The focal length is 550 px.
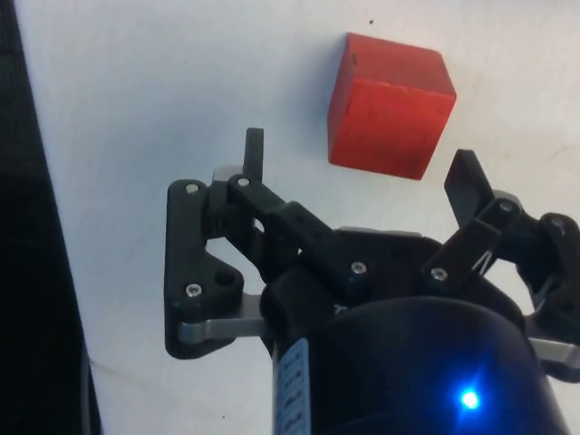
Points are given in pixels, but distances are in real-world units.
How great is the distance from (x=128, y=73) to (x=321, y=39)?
109 mm

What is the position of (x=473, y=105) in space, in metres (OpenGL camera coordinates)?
(0.102, 0.068, -0.311)

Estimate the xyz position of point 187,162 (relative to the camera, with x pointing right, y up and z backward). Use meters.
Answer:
(-0.066, 0.041, -0.346)

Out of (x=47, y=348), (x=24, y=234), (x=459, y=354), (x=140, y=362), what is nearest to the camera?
(x=459, y=354)

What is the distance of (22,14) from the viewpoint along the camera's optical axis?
0.289 m

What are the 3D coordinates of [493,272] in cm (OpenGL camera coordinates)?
(14.5, -3.2, -39.9)

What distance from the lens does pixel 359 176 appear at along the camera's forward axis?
34.6 cm

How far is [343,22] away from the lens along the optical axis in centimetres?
28.3

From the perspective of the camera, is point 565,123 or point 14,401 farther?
point 14,401

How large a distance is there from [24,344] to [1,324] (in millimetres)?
72

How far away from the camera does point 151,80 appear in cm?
30.9

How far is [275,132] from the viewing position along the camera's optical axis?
328mm

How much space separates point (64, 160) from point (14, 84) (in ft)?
3.336

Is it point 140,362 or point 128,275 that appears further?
point 140,362

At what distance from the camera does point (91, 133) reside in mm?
335

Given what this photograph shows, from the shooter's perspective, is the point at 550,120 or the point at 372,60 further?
the point at 550,120

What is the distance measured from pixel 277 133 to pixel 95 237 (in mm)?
160

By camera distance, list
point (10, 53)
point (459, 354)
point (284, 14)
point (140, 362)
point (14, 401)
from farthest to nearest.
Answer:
point (10, 53) > point (14, 401) > point (140, 362) > point (284, 14) > point (459, 354)

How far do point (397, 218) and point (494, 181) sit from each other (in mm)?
64

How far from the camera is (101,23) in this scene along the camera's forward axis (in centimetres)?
29.0

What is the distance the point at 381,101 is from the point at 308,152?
87 mm

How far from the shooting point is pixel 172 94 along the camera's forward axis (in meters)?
0.315

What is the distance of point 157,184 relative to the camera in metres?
0.358
